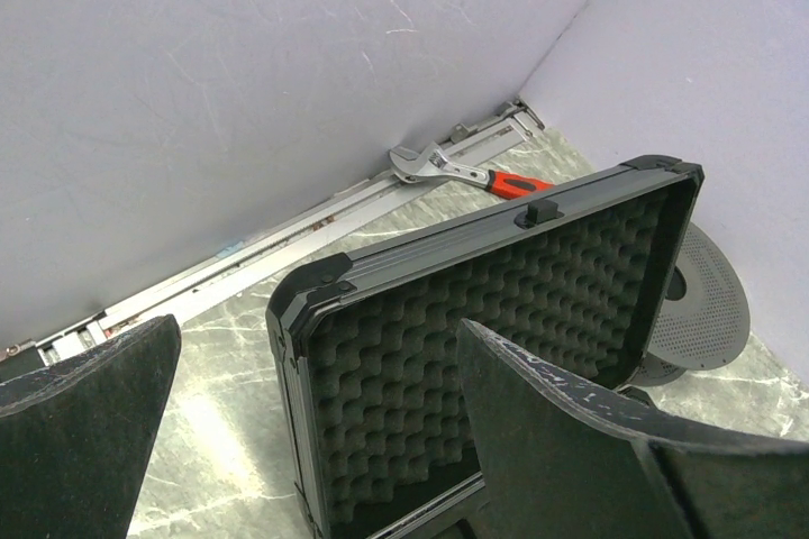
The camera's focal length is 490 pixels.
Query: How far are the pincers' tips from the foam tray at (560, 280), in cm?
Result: 27.2 cm
